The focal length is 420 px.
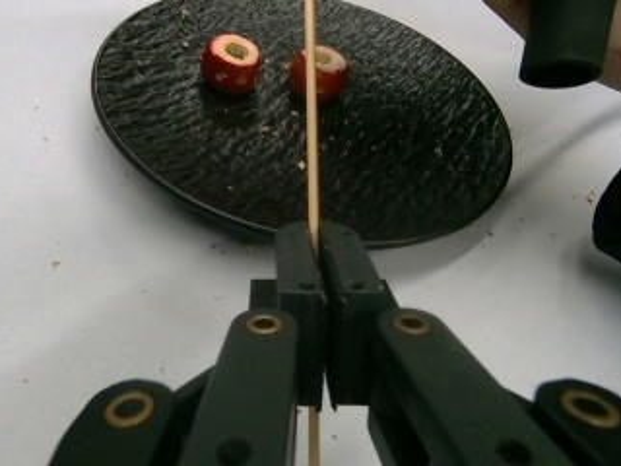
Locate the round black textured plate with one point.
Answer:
[402,164]

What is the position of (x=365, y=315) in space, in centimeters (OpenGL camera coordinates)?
(1.0, -1.5, -7.7)

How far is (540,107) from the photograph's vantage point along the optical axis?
29.6 centimetres

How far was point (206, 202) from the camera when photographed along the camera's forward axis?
0.148 meters

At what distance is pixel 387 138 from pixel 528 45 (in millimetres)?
79

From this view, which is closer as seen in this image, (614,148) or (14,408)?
(14,408)

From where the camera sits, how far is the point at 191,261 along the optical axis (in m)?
0.159

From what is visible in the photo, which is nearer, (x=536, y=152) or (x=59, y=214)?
(x=59, y=214)

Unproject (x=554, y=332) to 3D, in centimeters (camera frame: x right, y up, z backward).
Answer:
(9.7, -4.0, -17.8)

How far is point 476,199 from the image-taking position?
0.187m

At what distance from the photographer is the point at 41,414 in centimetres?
11.5

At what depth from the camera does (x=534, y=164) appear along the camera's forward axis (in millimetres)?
253

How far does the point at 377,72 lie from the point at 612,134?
16.3cm

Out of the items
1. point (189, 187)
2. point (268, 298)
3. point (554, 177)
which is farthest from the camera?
point (554, 177)

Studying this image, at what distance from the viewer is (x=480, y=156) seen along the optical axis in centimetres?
21.2

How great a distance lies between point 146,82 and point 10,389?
142 millimetres

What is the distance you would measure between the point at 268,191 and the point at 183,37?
0.118m

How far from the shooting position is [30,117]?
18.6 cm
